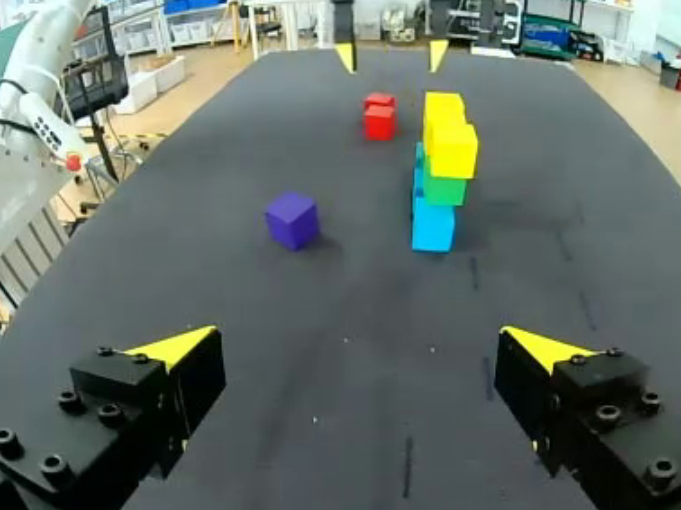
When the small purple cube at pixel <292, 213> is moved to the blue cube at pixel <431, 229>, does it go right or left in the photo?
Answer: right
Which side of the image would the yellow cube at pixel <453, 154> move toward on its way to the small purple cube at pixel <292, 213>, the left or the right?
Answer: left
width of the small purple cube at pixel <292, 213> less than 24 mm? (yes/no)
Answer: no
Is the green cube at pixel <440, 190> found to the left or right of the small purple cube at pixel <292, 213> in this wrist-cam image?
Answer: right
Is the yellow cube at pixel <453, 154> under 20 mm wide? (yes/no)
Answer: no
